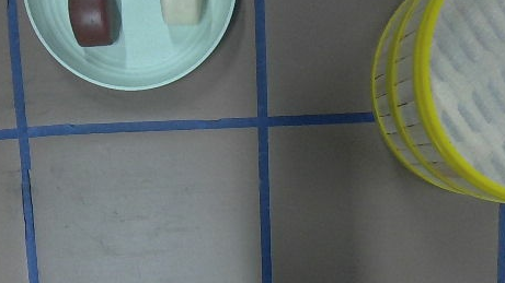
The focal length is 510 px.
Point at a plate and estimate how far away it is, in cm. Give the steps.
Pixel: (129, 69)
Edges: (29, 16), (231, 16)
Span in pixels = 231 − 29 = 202 px
True span ≈ 18.9 cm
Distance from the camera = focal length × true span / span in pixels = 510 × 18.9 / 202 = 47.7 cm
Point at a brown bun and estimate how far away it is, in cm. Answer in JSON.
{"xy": [92, 9], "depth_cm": 45.8}
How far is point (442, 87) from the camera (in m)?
0.407
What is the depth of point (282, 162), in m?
0.507
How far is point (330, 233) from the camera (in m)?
0.514
